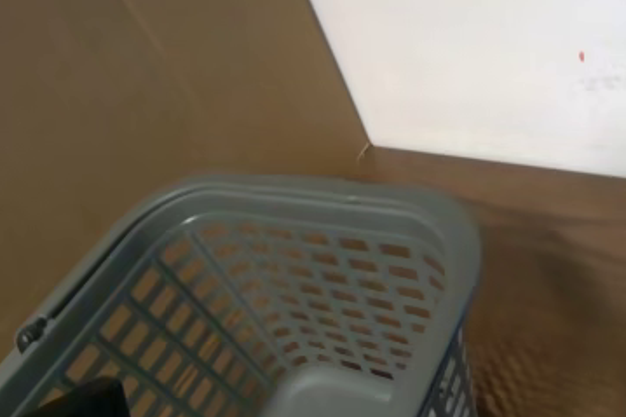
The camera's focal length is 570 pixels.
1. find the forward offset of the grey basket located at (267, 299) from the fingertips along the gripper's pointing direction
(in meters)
0.361 metres
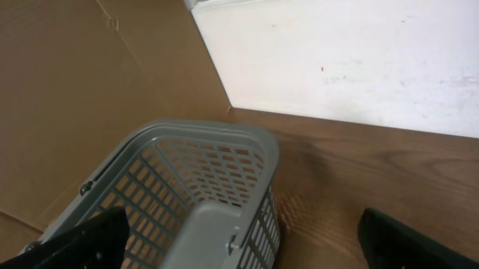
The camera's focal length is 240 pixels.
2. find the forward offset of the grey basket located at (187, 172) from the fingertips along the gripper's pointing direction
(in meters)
0.364 metres
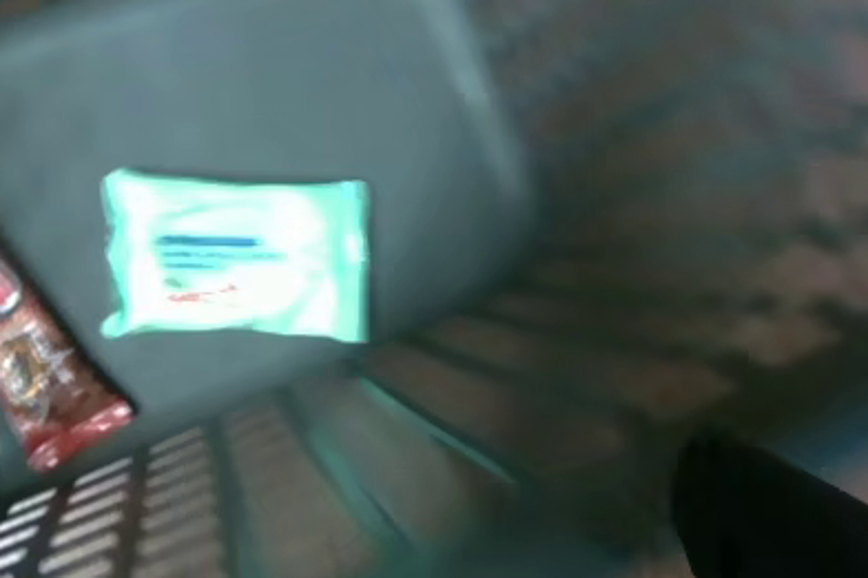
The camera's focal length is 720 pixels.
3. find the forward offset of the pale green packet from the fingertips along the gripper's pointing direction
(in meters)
0.257 metres
